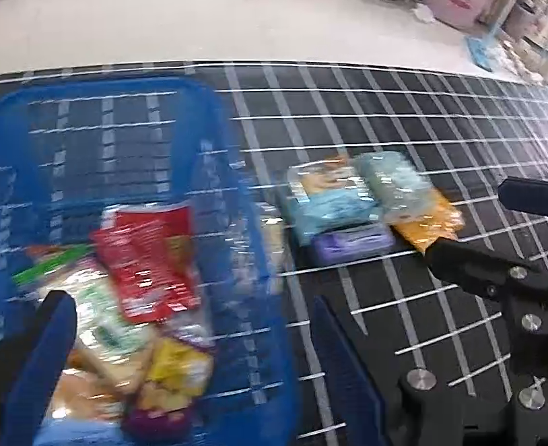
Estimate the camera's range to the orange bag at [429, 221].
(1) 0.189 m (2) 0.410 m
2
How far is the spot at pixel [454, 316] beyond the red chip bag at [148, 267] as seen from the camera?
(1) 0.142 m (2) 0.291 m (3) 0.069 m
3
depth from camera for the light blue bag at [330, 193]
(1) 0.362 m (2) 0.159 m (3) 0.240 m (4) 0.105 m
1
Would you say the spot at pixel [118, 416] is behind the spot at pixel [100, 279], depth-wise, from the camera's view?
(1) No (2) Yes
1
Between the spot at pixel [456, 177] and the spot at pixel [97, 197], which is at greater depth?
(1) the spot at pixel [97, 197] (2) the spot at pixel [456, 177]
2
